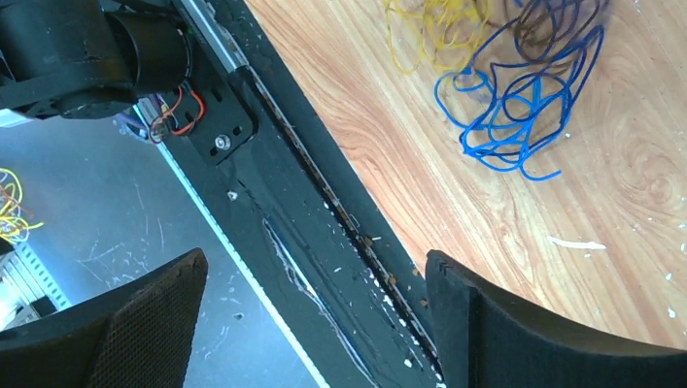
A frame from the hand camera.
Work out how much farther pixel [290, 364] lies from the camera than pixel [126, 313] does. I need it in mm.
Answer:
340 mm
Depth estimate for pixel [322, 125], please. I need it in mm.
Answer:
347 mm
Is pixel [215, 36] nearer to the point the photo was taken from than pixel [458, 4]? Write 1 for yes and 0 for no.
Answer:
0
Pixel [586, 72] — depth in mm?
Answer:
246 mm
Pixel [599, 222]: less than 100 mm from camera? Write 1 for yes and 0 for no.
Answer:
0
